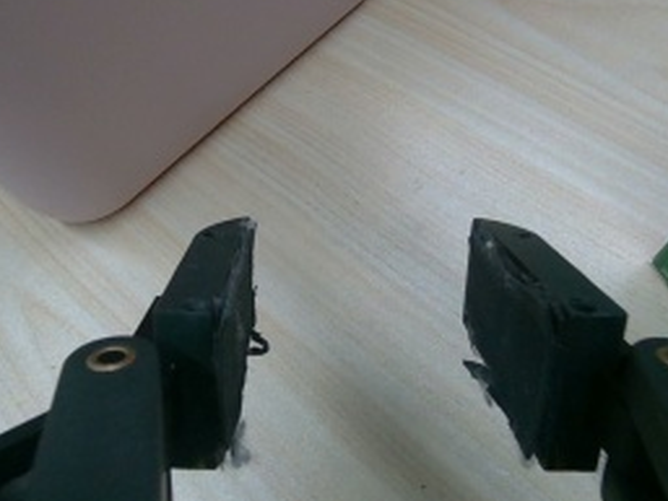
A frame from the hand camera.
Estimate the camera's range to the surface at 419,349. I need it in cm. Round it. 14 cm
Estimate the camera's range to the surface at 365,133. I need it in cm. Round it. 17 cm
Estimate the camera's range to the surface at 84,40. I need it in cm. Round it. 12 cm
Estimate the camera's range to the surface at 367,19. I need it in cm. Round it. 19 cm
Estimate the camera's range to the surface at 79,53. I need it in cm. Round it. 12 cm
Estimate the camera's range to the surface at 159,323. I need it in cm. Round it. 7 cm
